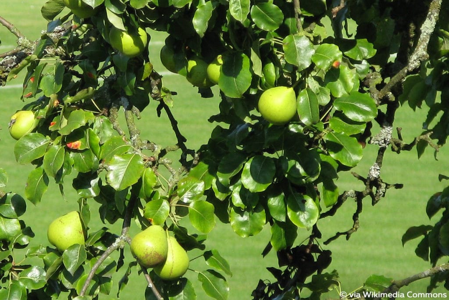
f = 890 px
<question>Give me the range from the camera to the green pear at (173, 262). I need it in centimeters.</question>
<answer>137.8</answer>
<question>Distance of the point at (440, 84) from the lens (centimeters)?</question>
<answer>156.8</answer>
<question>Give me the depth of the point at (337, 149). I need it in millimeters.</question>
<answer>1367</answer>
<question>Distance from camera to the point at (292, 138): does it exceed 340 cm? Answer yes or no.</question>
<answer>No</answer>
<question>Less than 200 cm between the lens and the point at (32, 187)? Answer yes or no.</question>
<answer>Yes</answer>
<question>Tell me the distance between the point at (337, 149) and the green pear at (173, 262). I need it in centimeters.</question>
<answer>30.8</answer>
